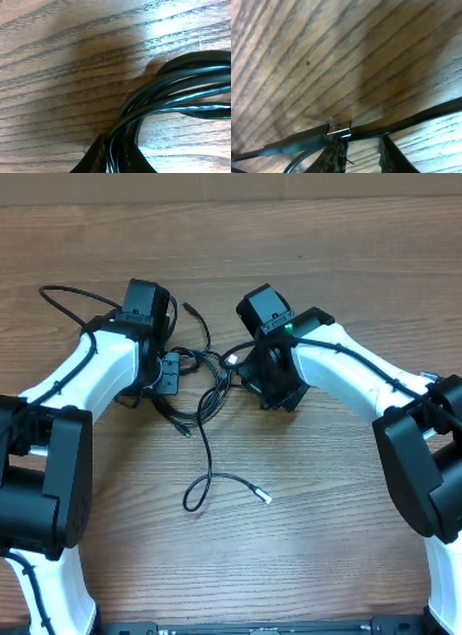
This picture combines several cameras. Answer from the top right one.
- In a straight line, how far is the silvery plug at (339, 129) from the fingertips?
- 0.7 inches.
